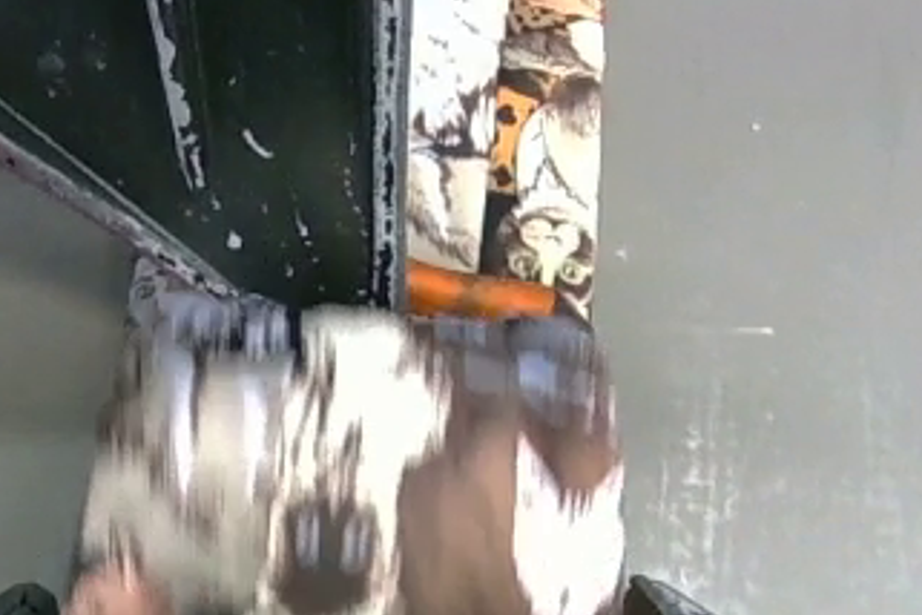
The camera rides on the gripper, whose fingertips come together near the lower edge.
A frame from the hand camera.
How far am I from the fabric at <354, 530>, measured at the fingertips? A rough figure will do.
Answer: Approximately 0.03 m.
